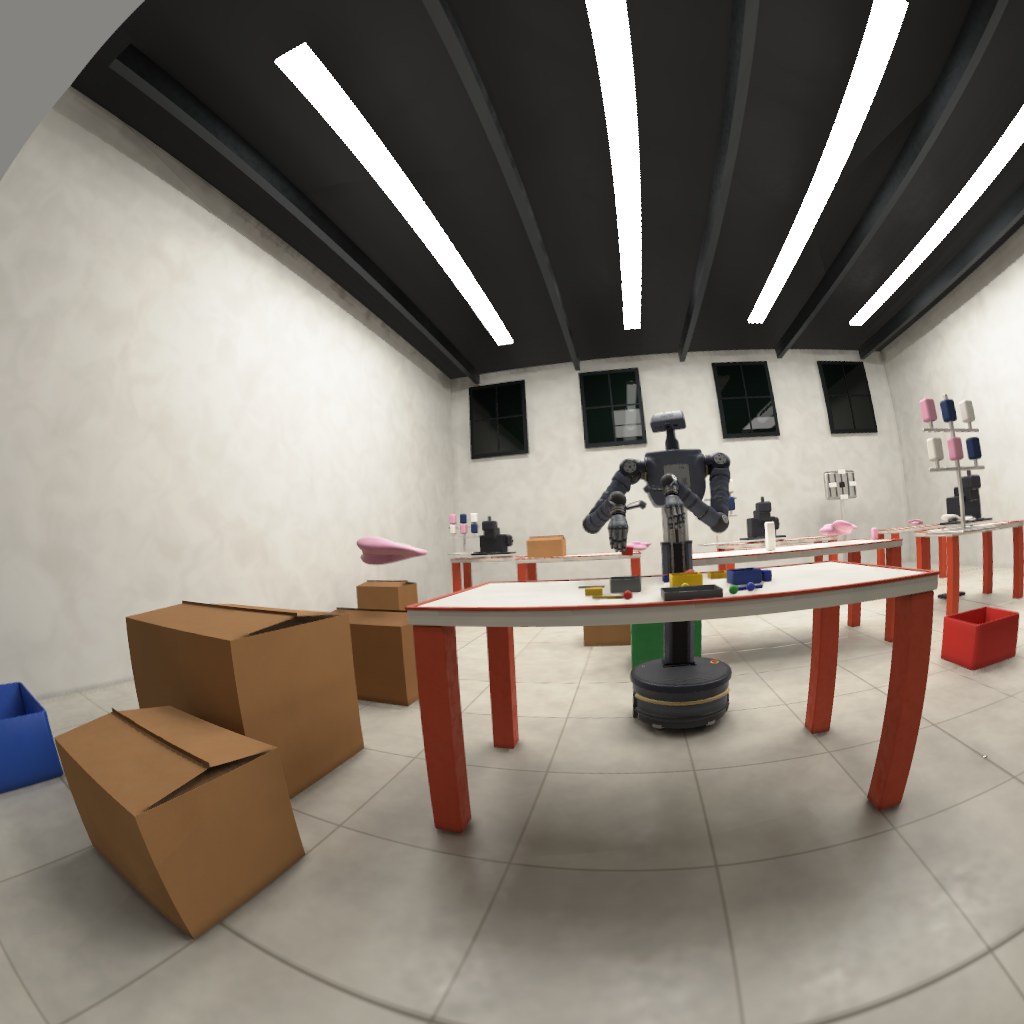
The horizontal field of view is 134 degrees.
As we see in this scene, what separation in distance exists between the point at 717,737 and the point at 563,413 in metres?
7.421

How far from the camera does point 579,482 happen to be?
27.280 ft

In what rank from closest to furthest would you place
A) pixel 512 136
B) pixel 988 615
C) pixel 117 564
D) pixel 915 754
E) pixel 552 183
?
1. pixel 915 754
2. pixel 988 615
3. pixel 117 564
4. pixel 512 136
5. pixel 552 183

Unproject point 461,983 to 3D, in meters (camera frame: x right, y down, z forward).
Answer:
(-0.107, 1.003, 0.536)

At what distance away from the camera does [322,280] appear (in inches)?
188.17

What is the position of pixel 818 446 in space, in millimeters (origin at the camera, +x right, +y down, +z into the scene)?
(6048, -1292, 7117)

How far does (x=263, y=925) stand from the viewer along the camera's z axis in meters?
0.612

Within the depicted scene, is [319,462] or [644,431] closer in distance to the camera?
[319,462]

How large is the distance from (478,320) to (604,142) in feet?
12.804

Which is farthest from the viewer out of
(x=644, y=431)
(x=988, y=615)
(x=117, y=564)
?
(x=644, y=431)

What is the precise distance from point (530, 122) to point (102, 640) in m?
5.350

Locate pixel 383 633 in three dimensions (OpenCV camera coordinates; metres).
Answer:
(-0.763, 0.722, 2.459)

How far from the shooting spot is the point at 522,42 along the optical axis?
6.213 ft

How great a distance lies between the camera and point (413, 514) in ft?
23.540

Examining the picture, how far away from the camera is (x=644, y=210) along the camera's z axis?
3963 millimetres

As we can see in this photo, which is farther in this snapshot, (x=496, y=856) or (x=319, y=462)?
(x=319, y=462)

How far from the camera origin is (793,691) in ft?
6.567

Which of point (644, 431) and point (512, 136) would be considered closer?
point (512, 136)

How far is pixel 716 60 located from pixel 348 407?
566.8 cm

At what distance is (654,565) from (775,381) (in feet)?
14.674

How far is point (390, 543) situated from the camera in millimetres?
2796

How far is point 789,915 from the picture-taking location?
572mm

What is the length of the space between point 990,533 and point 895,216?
3898mm
